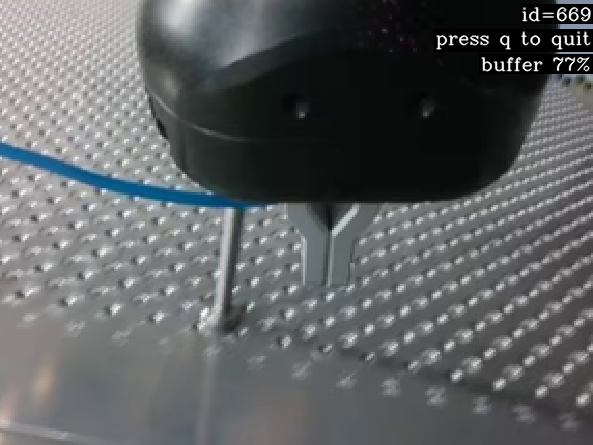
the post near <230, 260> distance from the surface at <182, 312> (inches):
1.7
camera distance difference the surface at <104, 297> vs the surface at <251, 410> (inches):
1.5
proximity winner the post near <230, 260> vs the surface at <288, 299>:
post near <230, 260>
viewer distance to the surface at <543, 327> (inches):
12.1
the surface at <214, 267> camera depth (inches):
11.7
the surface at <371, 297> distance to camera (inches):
11.8
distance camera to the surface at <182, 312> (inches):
10.5
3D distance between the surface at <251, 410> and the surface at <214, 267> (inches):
3.7
